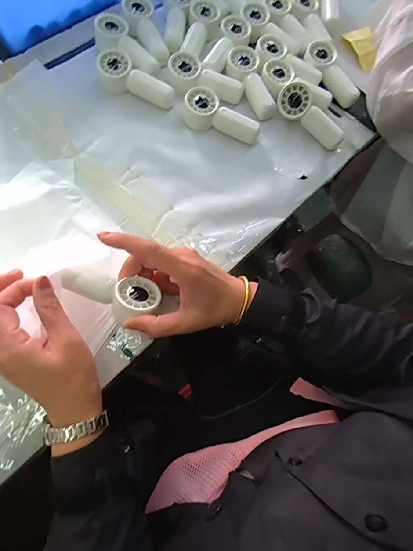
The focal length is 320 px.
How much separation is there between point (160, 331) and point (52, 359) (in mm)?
97

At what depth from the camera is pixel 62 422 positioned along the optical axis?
0.285m

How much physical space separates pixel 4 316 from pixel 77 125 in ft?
0.954

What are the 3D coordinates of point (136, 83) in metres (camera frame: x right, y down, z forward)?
(-0.097, -0.267, 0.451)

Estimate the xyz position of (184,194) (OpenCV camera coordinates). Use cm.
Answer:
(-2.9, -10.7, 43.2)

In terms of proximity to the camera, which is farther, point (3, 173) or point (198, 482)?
point (3, 173)

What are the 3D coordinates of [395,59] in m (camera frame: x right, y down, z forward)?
(0.289, -0.330, 0.497)

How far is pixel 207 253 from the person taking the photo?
0.408 metres

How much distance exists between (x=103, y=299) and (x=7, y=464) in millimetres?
183

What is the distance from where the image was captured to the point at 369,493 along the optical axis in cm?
20.2

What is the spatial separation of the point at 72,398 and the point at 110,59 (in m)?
0.440

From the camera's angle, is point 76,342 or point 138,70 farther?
point 138,70

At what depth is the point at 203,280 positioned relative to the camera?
0.321 m

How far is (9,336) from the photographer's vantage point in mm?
265

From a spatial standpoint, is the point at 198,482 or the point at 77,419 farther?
the point at 198,482

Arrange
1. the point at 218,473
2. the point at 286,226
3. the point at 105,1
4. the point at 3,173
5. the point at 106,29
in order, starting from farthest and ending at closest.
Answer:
the point at 286,226 > the point at 105,1 > the point at 106,29 > the point at 3,173 > the point at 218,473

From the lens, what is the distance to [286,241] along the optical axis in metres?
1.294

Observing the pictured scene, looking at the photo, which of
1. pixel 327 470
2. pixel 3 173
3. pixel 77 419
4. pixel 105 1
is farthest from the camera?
pixel 105 1

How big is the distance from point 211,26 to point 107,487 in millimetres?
621

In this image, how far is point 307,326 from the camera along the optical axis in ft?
1.185

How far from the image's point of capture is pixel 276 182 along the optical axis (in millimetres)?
455

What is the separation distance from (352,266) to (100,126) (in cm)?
106.8

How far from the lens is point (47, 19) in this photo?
474 millimetres
